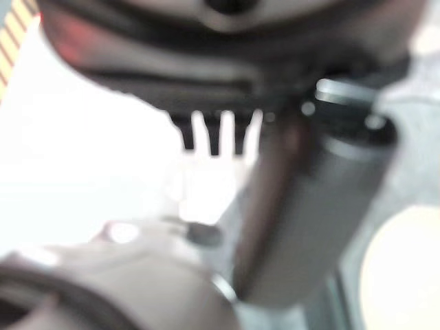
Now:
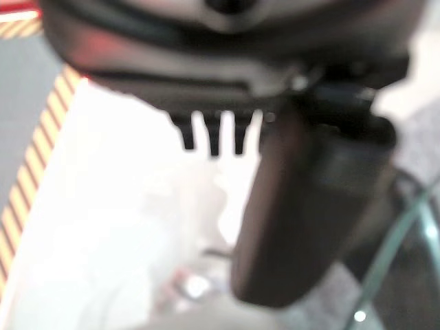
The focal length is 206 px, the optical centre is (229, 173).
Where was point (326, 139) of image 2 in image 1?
on the gripper
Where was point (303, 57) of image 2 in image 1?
on the gripper
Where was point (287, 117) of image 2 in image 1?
on the gripper
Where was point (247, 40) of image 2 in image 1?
on the gripper
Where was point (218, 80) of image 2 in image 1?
on the gripper
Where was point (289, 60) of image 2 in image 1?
on the gripper
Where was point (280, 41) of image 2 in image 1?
on the gripper
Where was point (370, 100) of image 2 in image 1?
on the gripper
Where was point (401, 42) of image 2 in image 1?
on the gripper
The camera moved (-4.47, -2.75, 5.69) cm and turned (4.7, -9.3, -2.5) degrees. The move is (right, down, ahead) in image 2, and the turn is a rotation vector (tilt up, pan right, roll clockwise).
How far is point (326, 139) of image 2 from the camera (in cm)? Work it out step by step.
In image 1: it moves with the camera, so can't triangulate
Depth by eye ≈ 4.2 cm
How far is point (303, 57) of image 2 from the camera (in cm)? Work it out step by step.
In image 1: it moves with the camera, so can't triangulate
Depth by eye ≈ 4.0 cm
